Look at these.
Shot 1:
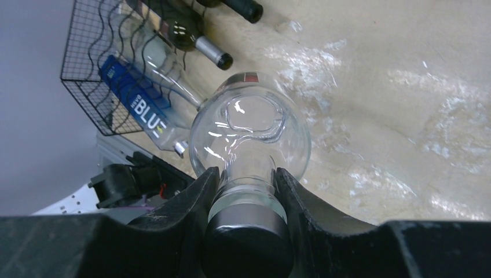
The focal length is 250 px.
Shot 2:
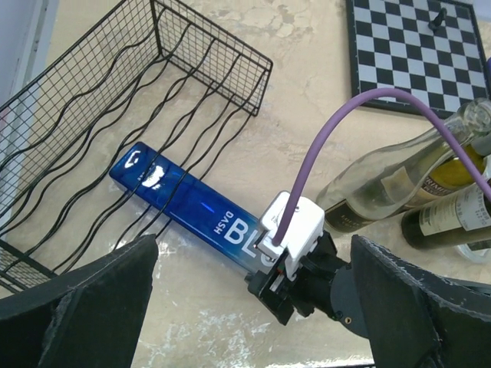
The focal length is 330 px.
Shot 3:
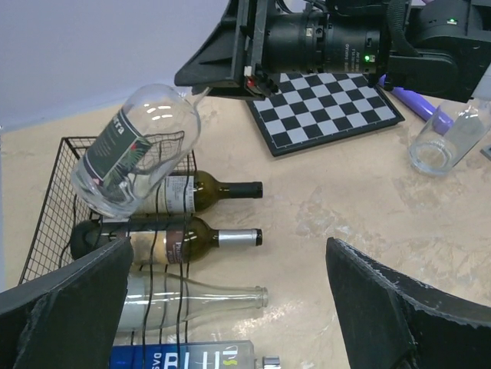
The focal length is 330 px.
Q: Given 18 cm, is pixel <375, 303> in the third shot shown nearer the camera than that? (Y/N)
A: Y
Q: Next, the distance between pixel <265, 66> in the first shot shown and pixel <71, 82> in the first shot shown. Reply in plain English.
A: About 54.4 cm, straight-line.
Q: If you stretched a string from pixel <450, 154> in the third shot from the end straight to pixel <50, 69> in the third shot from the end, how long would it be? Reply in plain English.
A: About 82.5 cm apart.
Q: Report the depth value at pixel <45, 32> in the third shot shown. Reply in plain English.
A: 61.3 cm.
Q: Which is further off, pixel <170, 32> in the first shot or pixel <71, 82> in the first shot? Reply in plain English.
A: Pixel <71, 82> in the first shot is further.
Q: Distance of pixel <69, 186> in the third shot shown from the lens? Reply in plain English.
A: I'd say 63.2 cm.
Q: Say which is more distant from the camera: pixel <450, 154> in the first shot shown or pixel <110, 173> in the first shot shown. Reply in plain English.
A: Pixel <110, 173> in the first shot shown is more distant.
